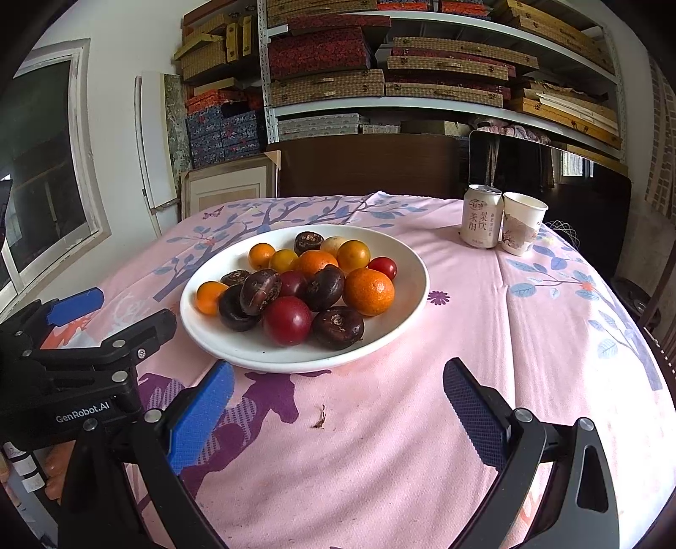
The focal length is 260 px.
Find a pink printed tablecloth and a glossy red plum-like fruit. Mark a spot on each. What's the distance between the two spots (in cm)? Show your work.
Pink printed tablecloth: pixel (486, 372), depth ≈ 17.8 cm
Glossy red plum-like fruit: pixel (287, 320), depth ≈ 19.4 cm
Offset across the image ≈ 16.3 cm
Depth offset = 19.4 - 17.8 = 1.6 cm
Total distance = sqrt(offset across the image^2 + depth offset^2) = sqrt(16.3^2 + 1.6^2) = 16.4 cm
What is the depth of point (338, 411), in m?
0.169
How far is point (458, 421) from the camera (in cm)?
14.8
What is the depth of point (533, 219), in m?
0.281
